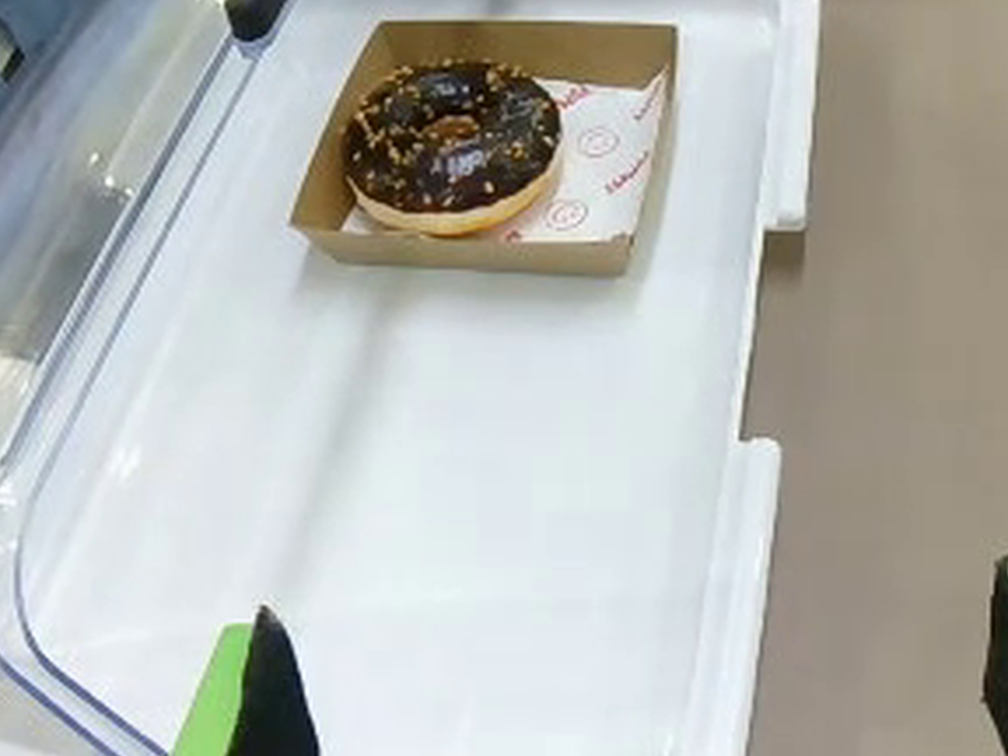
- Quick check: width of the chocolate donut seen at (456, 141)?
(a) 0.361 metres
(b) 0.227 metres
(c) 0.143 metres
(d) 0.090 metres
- d
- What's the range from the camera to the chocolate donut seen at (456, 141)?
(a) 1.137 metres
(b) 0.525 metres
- b
